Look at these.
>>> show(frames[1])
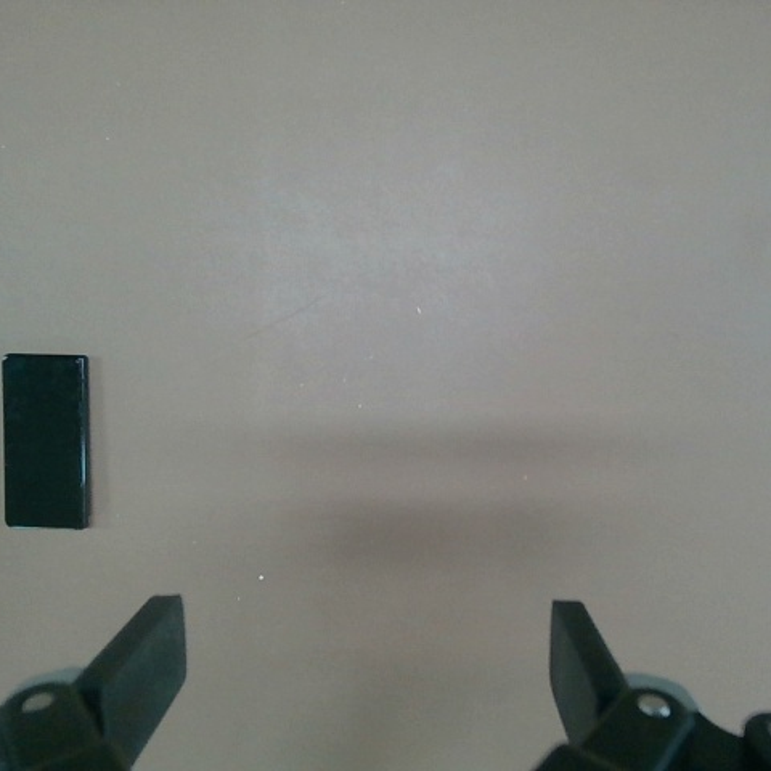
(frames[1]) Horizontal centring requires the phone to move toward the right.
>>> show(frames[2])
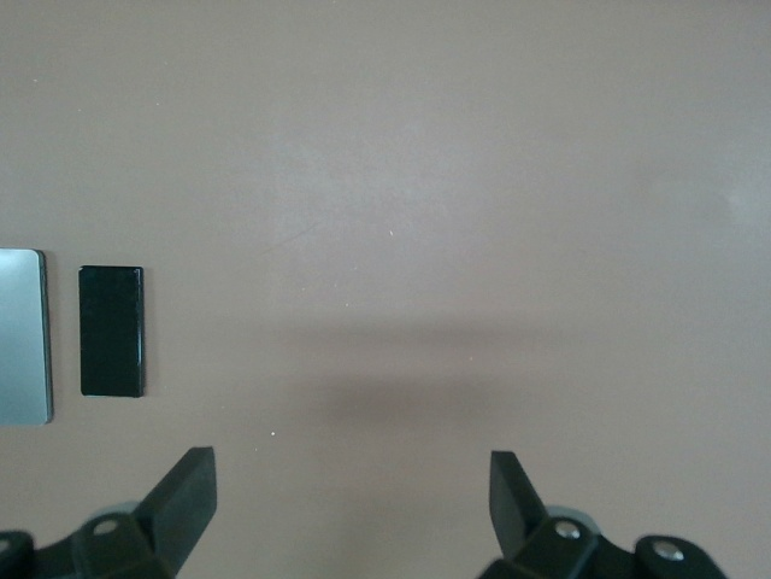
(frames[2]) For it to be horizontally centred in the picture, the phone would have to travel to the right.
